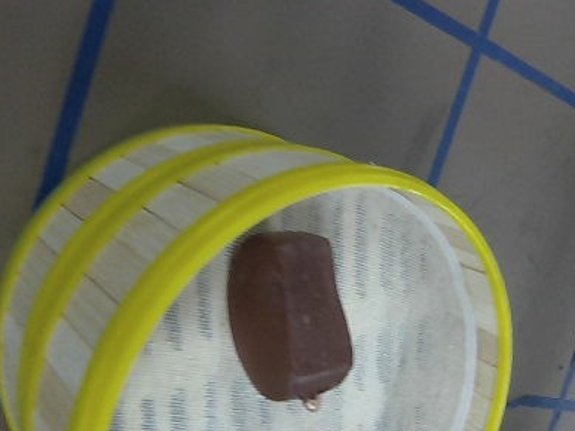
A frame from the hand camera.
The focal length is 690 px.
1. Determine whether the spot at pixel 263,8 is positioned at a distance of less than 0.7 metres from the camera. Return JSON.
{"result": true}
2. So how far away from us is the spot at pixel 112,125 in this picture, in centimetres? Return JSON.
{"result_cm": 33.1}
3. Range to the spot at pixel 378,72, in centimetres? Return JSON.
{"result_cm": 41.5}
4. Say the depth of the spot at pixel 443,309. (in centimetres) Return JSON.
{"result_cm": 35.8}
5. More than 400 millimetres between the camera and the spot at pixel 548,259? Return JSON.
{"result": true}
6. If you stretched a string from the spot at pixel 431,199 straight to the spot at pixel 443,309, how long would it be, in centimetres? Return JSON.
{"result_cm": 8.8}
